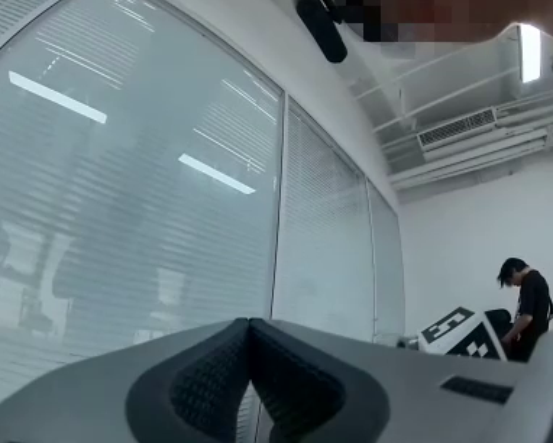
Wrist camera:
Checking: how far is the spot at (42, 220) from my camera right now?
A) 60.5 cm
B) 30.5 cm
B) 30.5 cm

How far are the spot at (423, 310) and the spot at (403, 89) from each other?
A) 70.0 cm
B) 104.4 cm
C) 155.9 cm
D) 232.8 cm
D) 232.8 cm

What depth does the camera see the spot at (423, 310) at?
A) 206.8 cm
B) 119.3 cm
A) 206.8 cm

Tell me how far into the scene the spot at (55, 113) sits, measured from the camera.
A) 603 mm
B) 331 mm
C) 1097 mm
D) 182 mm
B) 331 mm

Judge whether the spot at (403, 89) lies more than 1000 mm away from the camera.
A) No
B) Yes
B) Yes

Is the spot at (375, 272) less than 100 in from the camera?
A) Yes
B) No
A) Yes

